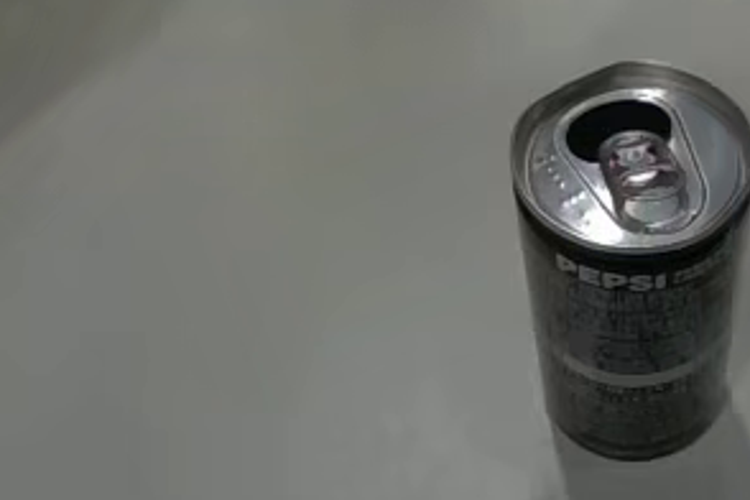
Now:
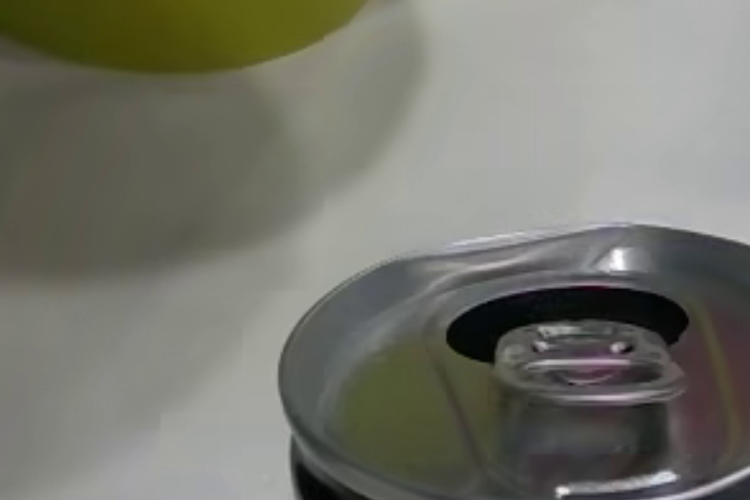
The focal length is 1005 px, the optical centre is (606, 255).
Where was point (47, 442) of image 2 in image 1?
[86, 55]
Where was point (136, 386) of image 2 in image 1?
[134, 17]
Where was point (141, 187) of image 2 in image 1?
out of view
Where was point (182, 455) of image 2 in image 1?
[172, 44]
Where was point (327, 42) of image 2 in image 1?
out of view
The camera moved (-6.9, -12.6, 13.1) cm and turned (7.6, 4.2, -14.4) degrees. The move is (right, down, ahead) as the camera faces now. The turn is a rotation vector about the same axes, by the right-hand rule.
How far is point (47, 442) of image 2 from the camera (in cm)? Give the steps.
In image 1: (86, 55)
Lens distortion: small
Without the rotation = (86, 55) rotated by (-7.6, -4.2, 14.4) degrees = (56, 51)
Parallax in y = 51 - 442 = -391 px
Pixels from centre = 51 - 255 = -204 px
Depth = (focal length * move down - pixels from centre * move ahead) / parallax = (1005 * (-12.6) - (-204) * 13.1) / (-391) = (-12663 - (-2672.4)) / (-391) = -9990.6 / (-391) = 25.6 cm
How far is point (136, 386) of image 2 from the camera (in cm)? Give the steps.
In image 1: (134, 17)
Lens distortion: small
Without the rotation = (134, 17) rotated by (-7.6, -4.2, 14.4) degrees = (116, 29)
Parallax in y = 29 - 386 = -357 px
Pixels from centre = 29 - 255 = -226 px
Depth = (focal length * move down - pixels from centre * move ahead) / parallax = (1005 * (-12.6) - (-226) * 13.1) / (-357) = (-12663 - (-2960.6)) / (-357) = -9702.4 / (-357) = 27.2 cm
